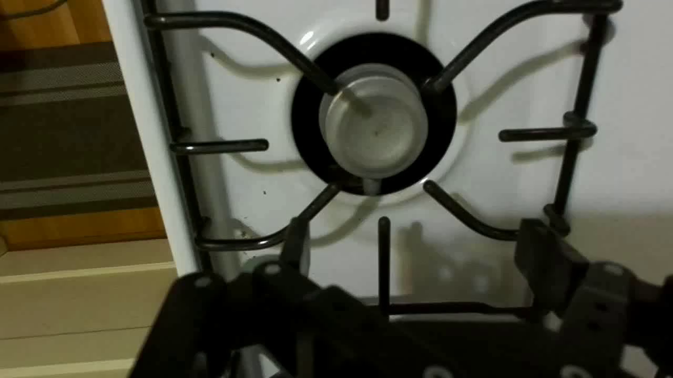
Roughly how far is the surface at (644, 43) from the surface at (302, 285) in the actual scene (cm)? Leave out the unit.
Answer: 25.2
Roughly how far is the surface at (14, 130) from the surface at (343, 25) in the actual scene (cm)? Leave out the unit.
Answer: 142.5
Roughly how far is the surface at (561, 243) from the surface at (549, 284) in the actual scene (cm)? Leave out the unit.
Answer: 1.5
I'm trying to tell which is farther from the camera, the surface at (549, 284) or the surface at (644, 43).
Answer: surface at (644, 43)
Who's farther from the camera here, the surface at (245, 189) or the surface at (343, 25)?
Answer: surface at (245, 189)
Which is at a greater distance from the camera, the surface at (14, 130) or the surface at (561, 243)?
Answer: surface at (14, 130)
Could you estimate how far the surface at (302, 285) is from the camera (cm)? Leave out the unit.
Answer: 10.5
